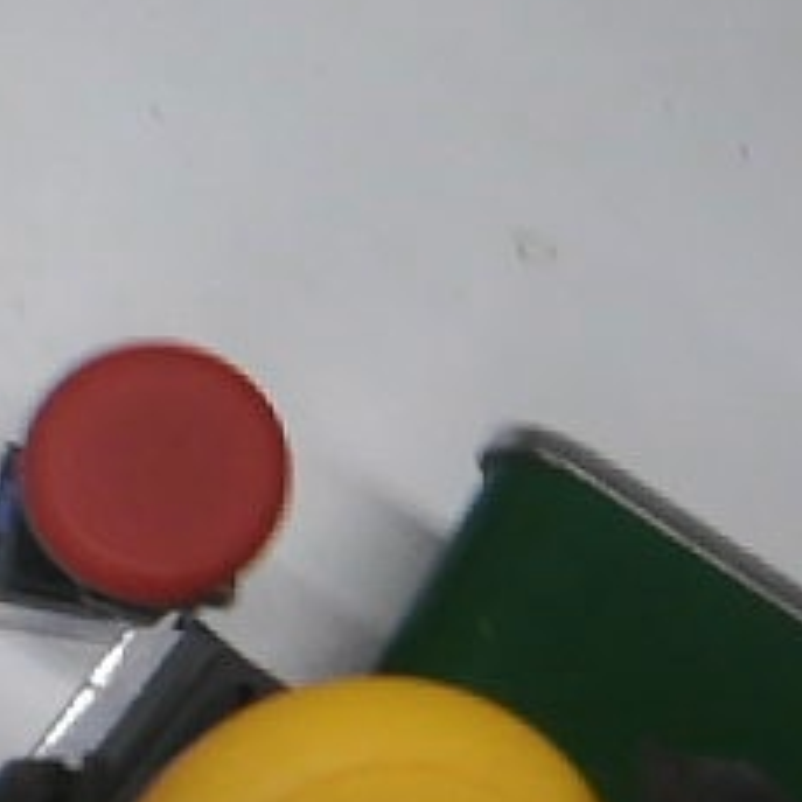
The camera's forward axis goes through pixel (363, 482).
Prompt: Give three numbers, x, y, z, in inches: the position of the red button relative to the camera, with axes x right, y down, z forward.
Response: (-1.1, -0.1, 9.4)

